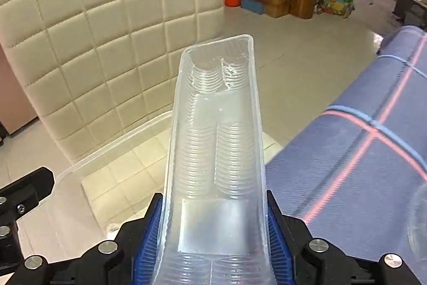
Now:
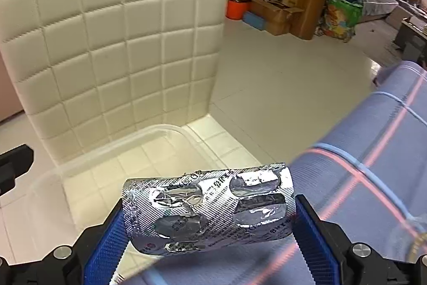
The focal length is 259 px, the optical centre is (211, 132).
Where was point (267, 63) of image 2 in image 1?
[270, 45]
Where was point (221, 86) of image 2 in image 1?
hidden
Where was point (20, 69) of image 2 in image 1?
[29, 72]
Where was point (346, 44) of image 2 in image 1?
[347, 20]
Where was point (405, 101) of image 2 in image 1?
[410, 61]
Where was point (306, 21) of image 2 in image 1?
[304, 0]
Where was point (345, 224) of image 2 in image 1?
[367, 178]
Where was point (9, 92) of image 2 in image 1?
[18, 104]
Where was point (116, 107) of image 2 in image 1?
[127, 100]
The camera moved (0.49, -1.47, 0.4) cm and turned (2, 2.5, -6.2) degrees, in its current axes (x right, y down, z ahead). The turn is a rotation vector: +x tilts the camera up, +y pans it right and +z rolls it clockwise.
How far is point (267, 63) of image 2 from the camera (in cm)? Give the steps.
Same point in image 1: (270, 45)
Lens distortion: too large to triangulate
Estimated depth ≈ 169.5 cm
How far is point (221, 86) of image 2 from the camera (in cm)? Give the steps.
Same point in image 1: hidden, so can't triangulate
Estimated depth ≈ 146.8 cm
